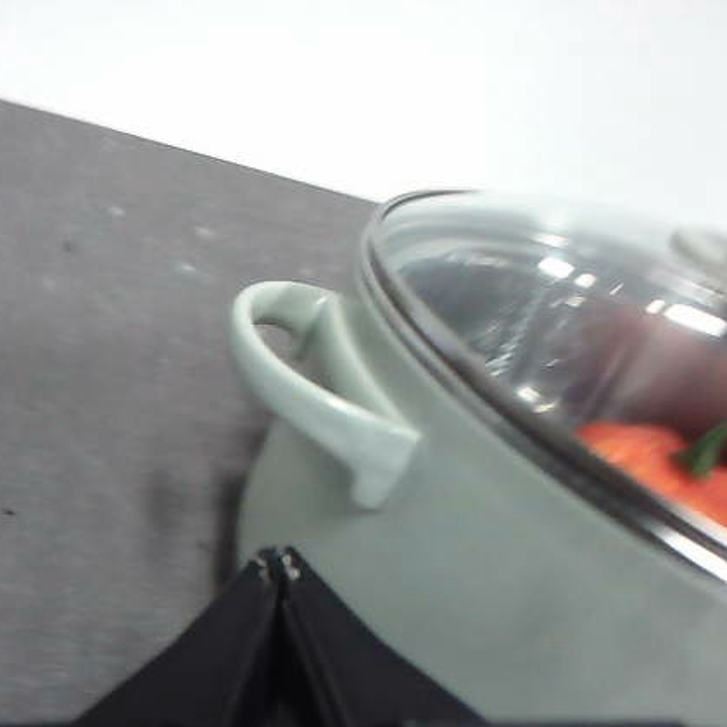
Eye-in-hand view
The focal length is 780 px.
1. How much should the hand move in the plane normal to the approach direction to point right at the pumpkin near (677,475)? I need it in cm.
14.8 cm to the right, 5.1 cm down
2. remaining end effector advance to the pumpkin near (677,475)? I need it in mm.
roughly 150 mm
